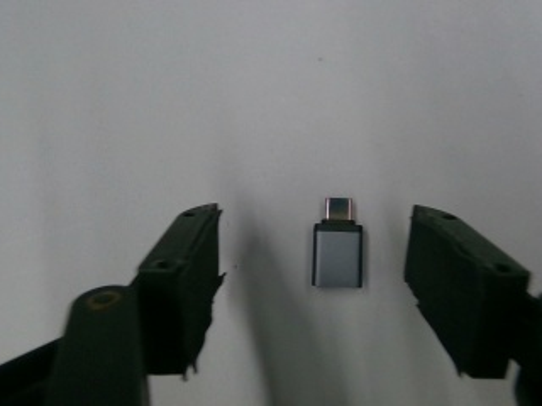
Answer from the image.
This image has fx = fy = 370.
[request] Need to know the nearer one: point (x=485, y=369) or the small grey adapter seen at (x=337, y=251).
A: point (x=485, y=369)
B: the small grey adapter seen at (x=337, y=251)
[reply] A
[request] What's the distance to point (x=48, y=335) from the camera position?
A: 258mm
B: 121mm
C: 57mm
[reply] B
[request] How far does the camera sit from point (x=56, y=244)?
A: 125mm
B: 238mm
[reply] A
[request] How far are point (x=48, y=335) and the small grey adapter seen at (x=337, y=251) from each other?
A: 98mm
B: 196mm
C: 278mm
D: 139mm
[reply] A
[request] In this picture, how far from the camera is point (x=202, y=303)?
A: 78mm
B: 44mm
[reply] A
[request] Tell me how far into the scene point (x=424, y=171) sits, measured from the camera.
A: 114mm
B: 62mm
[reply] A
